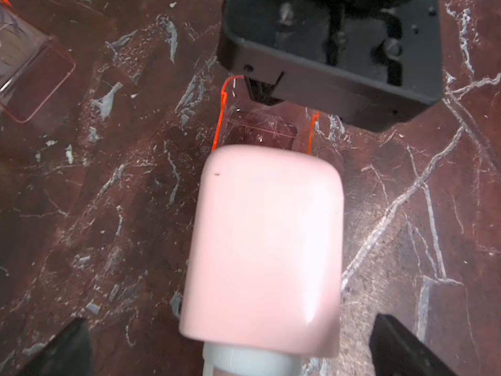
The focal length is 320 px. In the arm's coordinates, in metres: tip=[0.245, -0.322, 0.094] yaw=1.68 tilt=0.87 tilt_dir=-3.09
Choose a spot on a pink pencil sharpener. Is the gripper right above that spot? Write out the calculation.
Pink pencil sharpener: at (265, 249)
Going straight down, the gripper lands at: (231, 326)
Error right in the image ≈ 0.011 m
Error up in the image ≈ 0.022 m
Image right, in the arm's axes = (cos(yaw), sin(yaw)) = (cos(1.68), sin(1.68)) = (-0.109, 0.994)
Image up, in the arm's axes = (-sin(yaw), cos(yaw)) = (-0.994, -0.109)
Move = error right · image right + error up · image up = 0.011 · (-0.109, 0.994) + 0.022 · (-0.994, -0.109) = (-0.023, 0.009) m
New position = tip + move = (0.245, -0.322) + (-0.023, 0.009) = (0.222, -0.313) m
Length of the move = √((-0.023)² + 0.009²) = 0.025 m
Lined up (within 0.02 m)? 0.025 ≥ 0.02, so no
